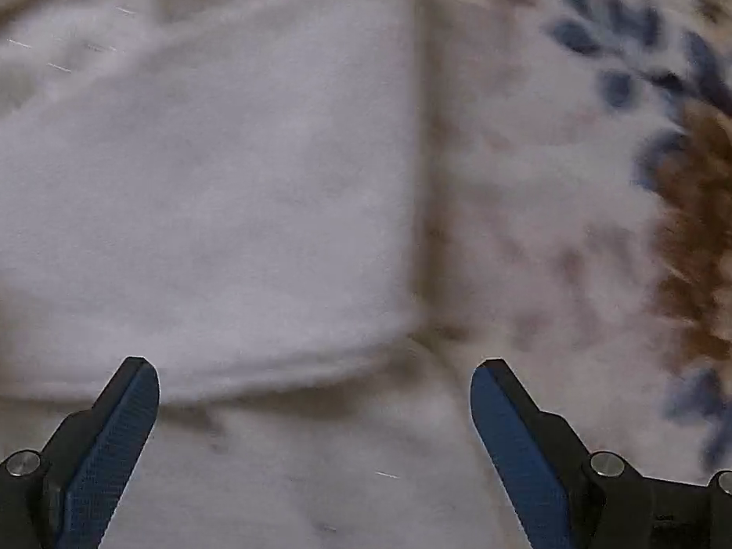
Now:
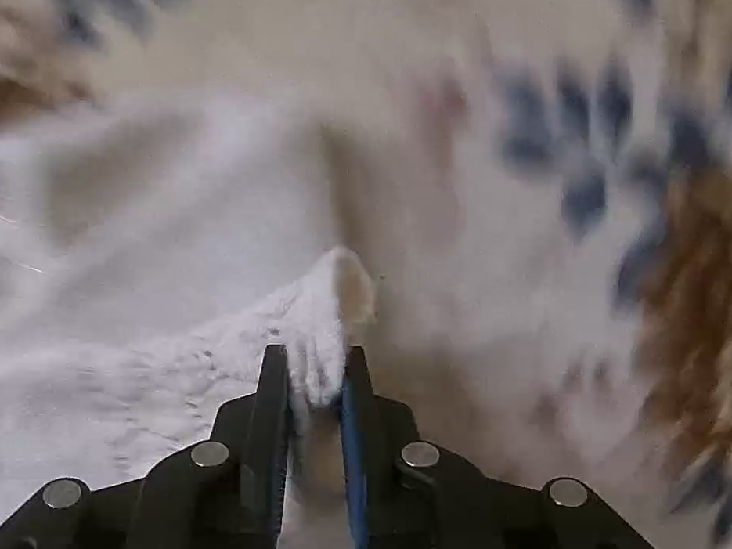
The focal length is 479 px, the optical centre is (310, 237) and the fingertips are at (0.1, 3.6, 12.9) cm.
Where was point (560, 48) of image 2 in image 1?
out of view
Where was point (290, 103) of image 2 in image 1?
out of view
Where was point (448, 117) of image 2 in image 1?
[513, 1]
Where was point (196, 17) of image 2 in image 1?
out of view
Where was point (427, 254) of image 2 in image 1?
[486, 98]
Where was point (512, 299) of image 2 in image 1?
[551, 154]
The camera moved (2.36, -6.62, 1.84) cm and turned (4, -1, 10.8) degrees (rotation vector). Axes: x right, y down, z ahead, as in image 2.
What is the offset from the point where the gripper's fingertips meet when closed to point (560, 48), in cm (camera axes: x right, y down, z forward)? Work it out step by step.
In image 1: out of view, so can't triangulate
Depth ≈ 16.9 cm
Right of the camera ≈ 10.4 cm
Down from the camera ≈ -7.9 cm
Offset = (right, down, depth) - fingertips = (10.4, -7.9, 16.9) - (0.1, 3.6, 12.9) = (10.3, -11.5, 4.0) cm
Between the fingers? no
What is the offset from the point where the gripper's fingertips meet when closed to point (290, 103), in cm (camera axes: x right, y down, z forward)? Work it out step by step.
In image 1: out of view, so can't triangulate
Depth ≈ 17.8 cm
Right of the camera = (x - centre x) × depth / focal length = (290 - 310) × 17.8 / 479 = -0.7 cm
Down from the camera = (y - centre y) × depth / focal length = (103 - 237) × 17.8 / 479 = -5.0 cm
Offset = (right, down, depth) - fingertips = (-0.7, -5.0, 17.8) - (0.1, 3.6, 12.9) = (-0.8, -8.6, 4.9) cm
Between the fingers? no
